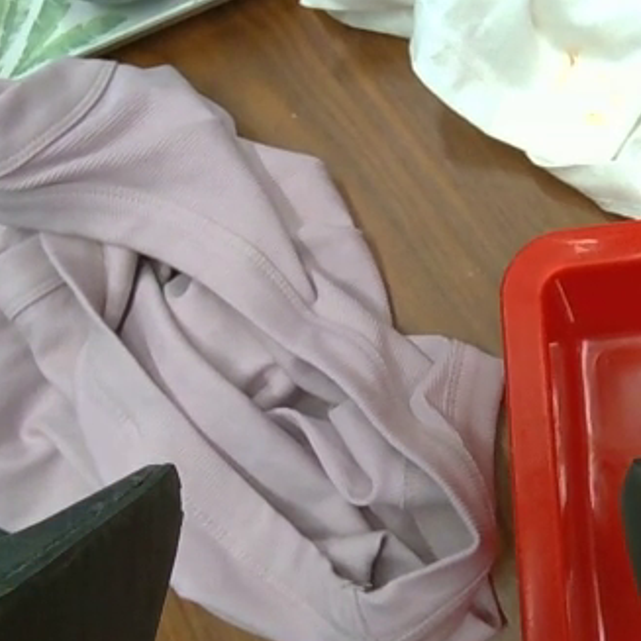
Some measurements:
Assuming x increases rightward, does the fabric at (104, 287) have a smaller x-coordinate than the image's centre pixel? yes
If an object at the centre and the fabric at (104, 287) were listed from right to left, would the fabric at (104, 287) be listed before or after the centre object? after
